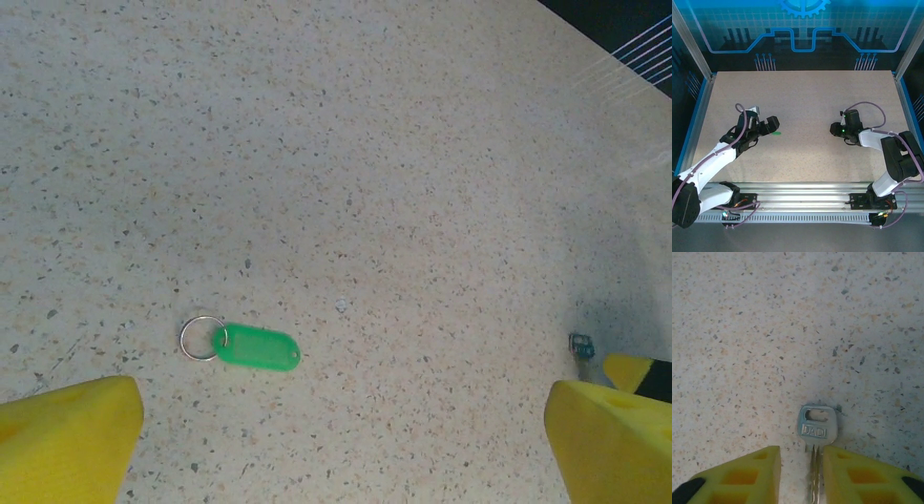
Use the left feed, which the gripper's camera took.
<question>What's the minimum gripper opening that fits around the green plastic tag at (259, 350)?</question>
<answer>21 millimetres wide.</answer>
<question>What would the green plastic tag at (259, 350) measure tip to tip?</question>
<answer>I'd put the green plastic tag at (259, 350) at 50 millimetres.</answer>
